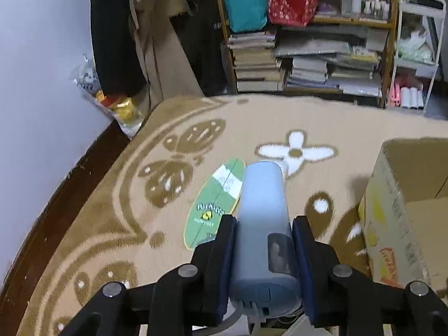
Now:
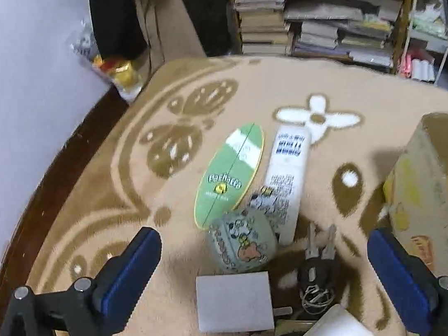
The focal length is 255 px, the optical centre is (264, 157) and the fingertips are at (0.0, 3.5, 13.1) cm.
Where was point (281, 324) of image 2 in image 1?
[257, 331]
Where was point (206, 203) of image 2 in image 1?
[194, 228]
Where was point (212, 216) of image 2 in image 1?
[199, 239]
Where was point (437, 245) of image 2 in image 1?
[398, 254]
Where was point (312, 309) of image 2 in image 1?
[284, 319]
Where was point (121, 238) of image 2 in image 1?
[121, 259]
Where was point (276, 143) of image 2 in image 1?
[254, 176]
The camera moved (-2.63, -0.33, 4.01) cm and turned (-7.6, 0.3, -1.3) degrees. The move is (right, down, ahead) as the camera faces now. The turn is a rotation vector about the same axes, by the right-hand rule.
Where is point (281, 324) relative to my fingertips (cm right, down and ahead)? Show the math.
In image 1: (257, 331)
Lens distortion: too large to triangulate
Depth ≈ 18.4 cm
Right of the camera ≈ 1.5 cm
Down from the camera ≈ 14.3 cm
Offset = (right, down, depth) - fingertips = (1.5, 14.3, 18.4) - (0.0, 3.5, 13.1) = (1.5, 10.8, 5.3) cm
Between the fingers? no
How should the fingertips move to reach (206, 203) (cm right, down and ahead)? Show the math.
In image 1: (194, 228)
Lens distortion: too large to triangulate
Depth ≈ 25.7 cm
Right of the camera ≈ -6.1 cm
Down from the camera ≈ 4.8 cm
Offset = (right, down, depth) - fingertips = (-6.1, 4.8, 25.7) - (0.0, 3.5, 13.1) = (-6.1, 1.3, 12.6) cm
Between the fingers? no
